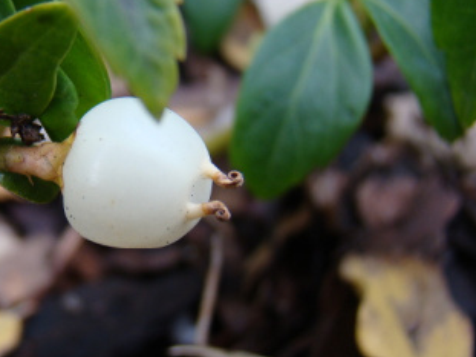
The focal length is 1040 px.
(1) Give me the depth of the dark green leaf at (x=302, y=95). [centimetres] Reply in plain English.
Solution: The dark green leaf at (x=302, y=95) is at a depth of 16.6 cm.
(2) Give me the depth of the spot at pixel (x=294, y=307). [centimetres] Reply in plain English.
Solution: The spot at pixel (x=294, y=307) is at a depth of 18.9 cm.
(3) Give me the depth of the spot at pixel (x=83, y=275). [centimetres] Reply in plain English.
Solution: The spot at pixel (x=83, y=275) is at a depth of 19.4 cm.
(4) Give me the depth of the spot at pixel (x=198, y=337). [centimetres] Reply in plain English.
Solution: The spot at pixel (x=198, y=337) is at a depth of 18.5 cm.
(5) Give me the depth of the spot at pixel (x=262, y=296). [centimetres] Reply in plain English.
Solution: The spot at pixel (x=262, y=296) is at a depth of 19.2 cm.
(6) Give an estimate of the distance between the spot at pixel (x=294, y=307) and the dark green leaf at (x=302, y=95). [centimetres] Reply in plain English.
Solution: The spot at pixel (x=294, y=307) and the dark green leaf at (x=302, y=95) are 4.4 cm apart.
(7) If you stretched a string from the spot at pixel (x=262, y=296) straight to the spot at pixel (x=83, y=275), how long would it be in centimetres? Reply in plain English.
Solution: Going straight from the spot at pixel (x=262, y=296) to the spot at pixel (x=83, y=275) covers 3.3 cm.
